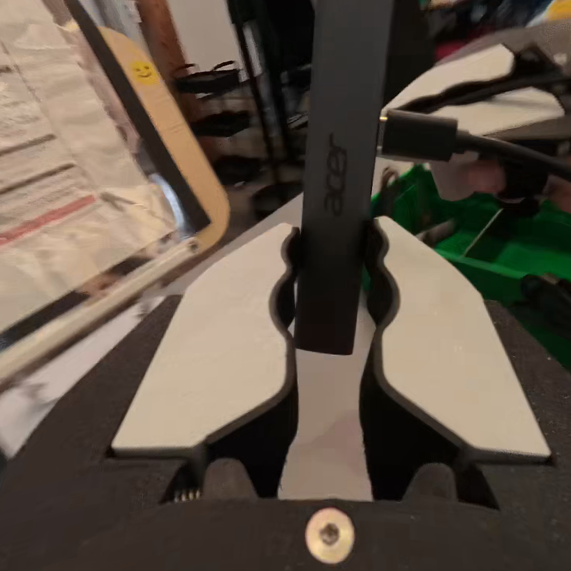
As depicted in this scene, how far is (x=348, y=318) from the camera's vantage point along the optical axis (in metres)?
0.14

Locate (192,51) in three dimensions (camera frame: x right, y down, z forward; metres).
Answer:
(-1.082, -2.818, 4.785)

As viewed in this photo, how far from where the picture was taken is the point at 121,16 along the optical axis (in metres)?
4.12

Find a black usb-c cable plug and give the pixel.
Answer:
[419,136]

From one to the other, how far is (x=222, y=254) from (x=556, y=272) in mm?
485

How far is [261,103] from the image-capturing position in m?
2.01

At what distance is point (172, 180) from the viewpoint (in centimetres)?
42.7

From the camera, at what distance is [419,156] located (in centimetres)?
15.5

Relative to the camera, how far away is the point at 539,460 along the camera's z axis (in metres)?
0.06

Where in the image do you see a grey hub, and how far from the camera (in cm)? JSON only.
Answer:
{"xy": [346, 84], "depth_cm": 10.7}

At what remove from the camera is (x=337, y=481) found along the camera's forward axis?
34.5 cm

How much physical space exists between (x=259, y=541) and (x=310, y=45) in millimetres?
3365

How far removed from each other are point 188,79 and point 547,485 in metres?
2.79

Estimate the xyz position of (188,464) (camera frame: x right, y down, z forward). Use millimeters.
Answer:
(-14, 27, 67)

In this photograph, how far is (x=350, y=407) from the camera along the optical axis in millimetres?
395

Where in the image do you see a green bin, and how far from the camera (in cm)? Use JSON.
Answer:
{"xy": [531, 251], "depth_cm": 50.8}
